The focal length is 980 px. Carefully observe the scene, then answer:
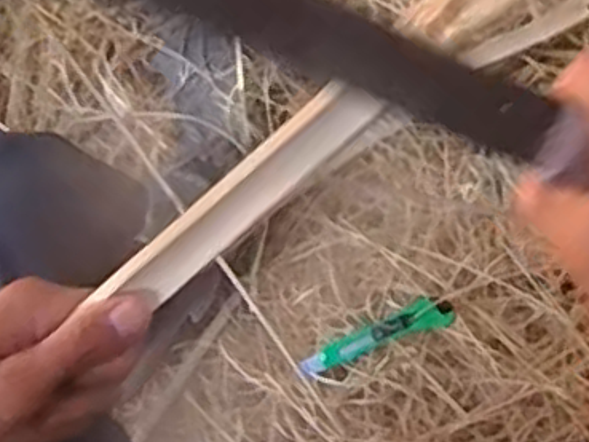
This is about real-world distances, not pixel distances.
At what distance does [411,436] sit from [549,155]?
1.901 ft

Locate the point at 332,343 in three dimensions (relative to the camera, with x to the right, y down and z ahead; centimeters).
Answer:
(4.0, 12.8, 101.2)

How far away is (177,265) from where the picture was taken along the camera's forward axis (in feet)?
1.348

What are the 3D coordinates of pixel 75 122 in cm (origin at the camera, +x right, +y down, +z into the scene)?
(-25.6, -11.5, 115.4)

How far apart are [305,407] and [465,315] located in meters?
0.190

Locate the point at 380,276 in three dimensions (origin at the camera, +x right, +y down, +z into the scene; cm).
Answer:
(9.1, 5.9, 103.3)

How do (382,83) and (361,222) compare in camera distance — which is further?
(361,222)

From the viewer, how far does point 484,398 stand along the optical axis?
92.9 centimetres

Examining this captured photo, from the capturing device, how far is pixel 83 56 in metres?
1.174

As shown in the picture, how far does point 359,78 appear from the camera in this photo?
376 millimetres

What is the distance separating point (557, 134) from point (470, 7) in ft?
0.217

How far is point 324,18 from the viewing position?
360 millimetres

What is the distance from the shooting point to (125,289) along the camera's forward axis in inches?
16.37

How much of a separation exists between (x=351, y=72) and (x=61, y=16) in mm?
888

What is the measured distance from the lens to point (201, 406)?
100.0 centimetres

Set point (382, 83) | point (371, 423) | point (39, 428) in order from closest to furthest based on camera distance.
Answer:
point (382, 83)
point (39, 428)
point (371, 423)

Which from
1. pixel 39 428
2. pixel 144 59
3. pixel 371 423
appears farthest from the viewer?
pixel 144 59

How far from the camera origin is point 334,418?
97.0 centimetres

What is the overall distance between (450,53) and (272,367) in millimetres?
663

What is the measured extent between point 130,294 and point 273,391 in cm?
59.4

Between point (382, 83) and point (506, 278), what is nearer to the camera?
point (382, 83)

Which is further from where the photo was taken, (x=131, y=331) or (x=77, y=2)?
(x=77, y=2)

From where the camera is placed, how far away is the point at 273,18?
35.4 centimetres
